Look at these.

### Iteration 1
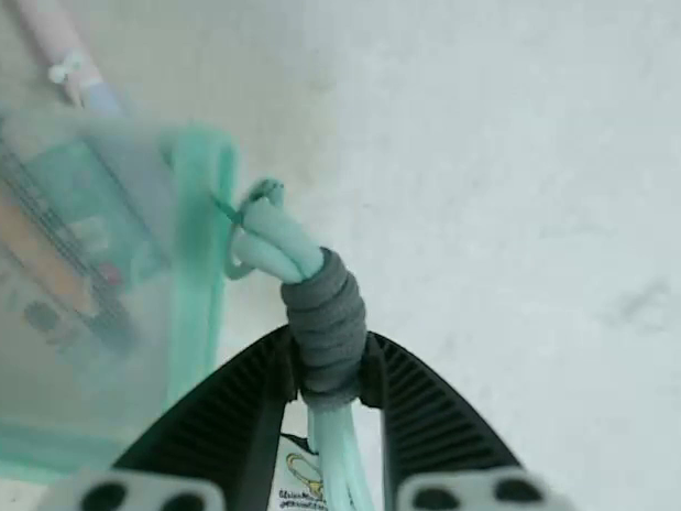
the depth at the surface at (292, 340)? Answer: Approx. 12.4 cm.
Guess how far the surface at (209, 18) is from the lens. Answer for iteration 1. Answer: Approx. 16.4 cm.
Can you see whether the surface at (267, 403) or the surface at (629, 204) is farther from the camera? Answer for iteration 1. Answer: The surface at (629, 204).

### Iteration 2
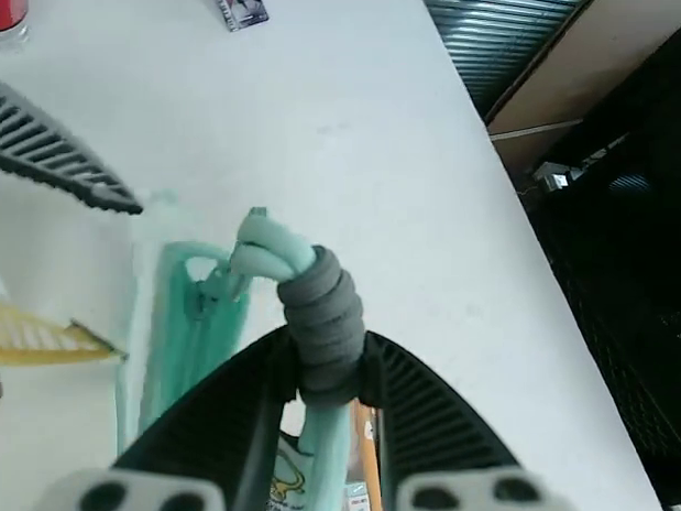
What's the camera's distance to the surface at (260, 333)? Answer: Approx. 38.7 cm.
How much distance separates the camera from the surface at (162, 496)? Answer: Approx. 7.3 cm.
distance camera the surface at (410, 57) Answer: Approx. 56.9 cm.
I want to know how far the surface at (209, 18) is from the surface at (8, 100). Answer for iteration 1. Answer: Approx. 7.3 cm.

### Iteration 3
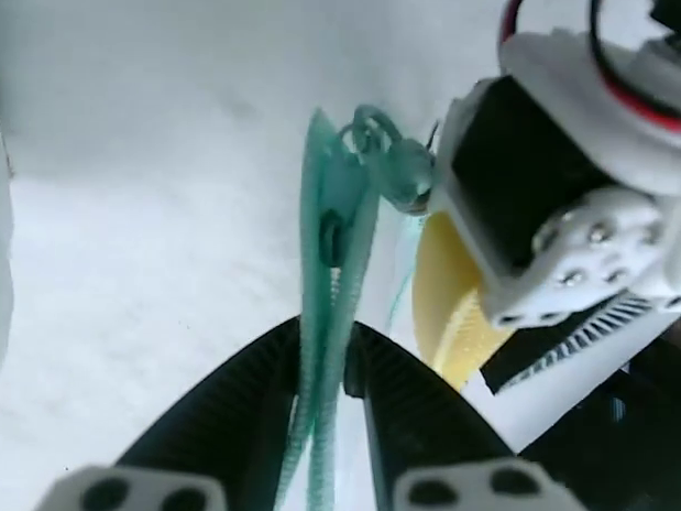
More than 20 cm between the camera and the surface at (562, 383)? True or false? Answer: True.
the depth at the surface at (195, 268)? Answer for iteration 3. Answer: Approx. 24.4 cm.
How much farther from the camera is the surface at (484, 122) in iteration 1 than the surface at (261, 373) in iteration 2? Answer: 7.1 cm.
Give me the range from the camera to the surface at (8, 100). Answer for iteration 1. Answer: Approx. 16.7 cm.
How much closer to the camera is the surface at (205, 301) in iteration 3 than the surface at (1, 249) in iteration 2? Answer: 7.2 cm.
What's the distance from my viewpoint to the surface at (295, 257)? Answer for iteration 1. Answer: Approx. 11.5 cm.
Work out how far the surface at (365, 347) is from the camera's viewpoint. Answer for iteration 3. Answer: Approx. 12.2 cm.
